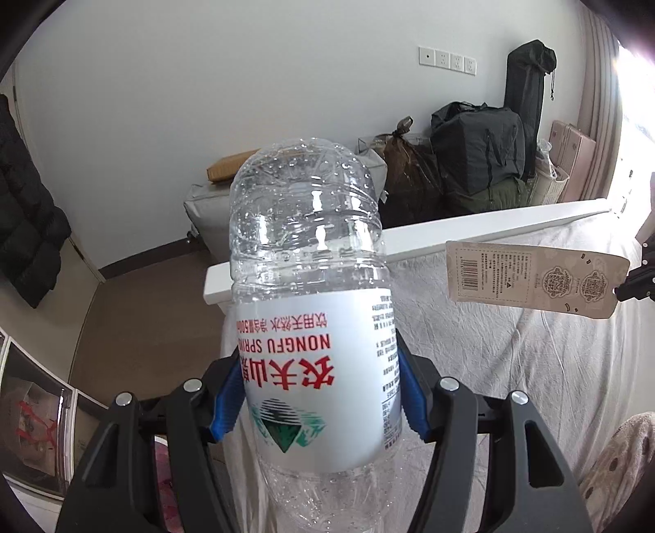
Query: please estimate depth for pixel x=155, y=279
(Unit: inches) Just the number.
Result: 43.4
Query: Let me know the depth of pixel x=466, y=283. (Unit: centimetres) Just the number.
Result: 22.6
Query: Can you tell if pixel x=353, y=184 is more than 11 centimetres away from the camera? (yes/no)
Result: No.
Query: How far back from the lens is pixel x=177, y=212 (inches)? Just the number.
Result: 40.6
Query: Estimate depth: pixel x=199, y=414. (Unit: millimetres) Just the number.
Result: 63
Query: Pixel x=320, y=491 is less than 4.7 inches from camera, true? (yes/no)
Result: Yes.
